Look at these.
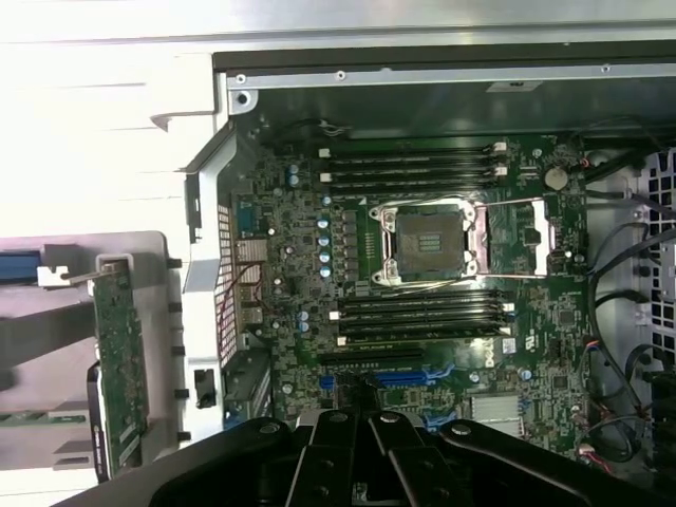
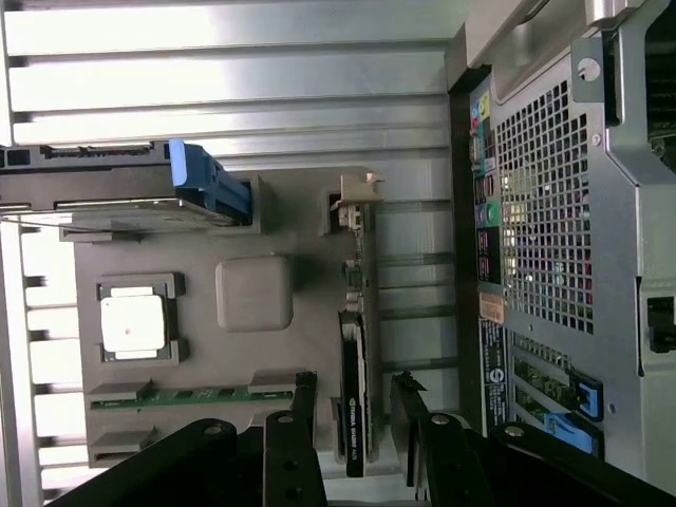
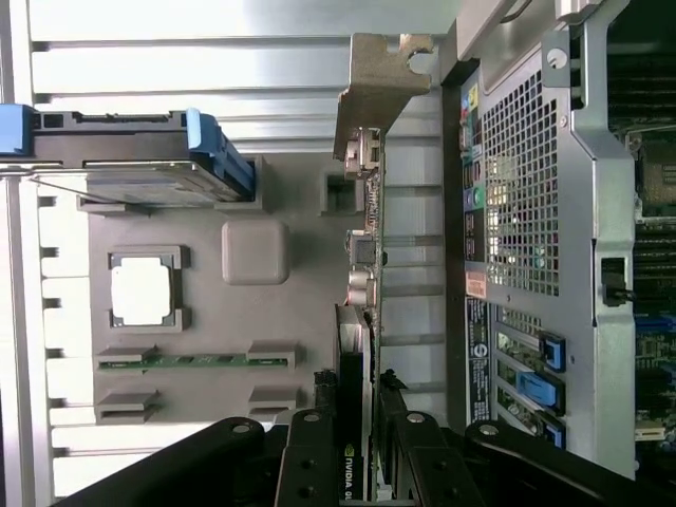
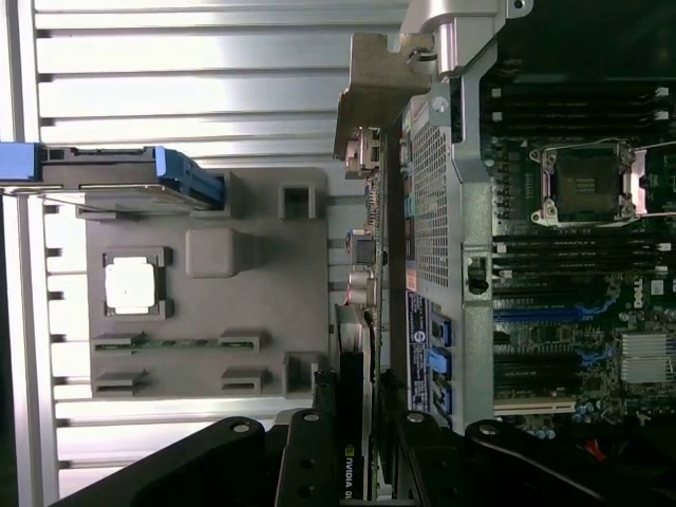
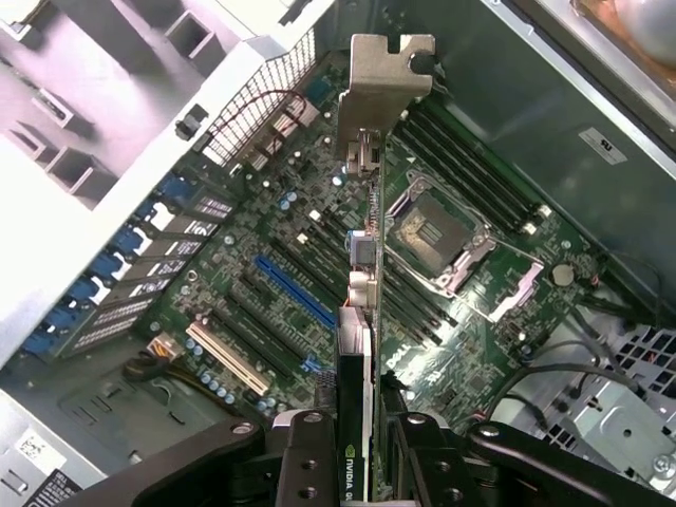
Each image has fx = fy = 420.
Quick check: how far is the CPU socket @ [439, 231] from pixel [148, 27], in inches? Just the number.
12.6

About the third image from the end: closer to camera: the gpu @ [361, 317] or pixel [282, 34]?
gpu @ [361, 317]

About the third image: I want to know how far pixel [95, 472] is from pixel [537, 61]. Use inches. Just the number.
16.4

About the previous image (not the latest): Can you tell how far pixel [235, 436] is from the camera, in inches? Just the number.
3.7

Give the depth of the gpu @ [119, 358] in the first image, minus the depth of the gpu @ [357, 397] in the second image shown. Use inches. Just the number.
3.3

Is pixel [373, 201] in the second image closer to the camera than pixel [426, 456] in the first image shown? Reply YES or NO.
NO

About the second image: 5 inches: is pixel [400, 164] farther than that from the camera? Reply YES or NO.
YES

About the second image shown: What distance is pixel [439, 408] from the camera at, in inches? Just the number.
12.3

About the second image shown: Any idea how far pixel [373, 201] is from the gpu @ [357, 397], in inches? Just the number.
4.4

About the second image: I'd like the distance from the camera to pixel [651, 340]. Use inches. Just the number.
5.7

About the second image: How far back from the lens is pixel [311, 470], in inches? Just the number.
3.2

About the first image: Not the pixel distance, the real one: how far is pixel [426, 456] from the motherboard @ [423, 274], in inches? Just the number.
11.0

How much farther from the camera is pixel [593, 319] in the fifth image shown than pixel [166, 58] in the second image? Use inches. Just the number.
3.3

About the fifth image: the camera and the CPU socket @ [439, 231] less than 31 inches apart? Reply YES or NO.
YES

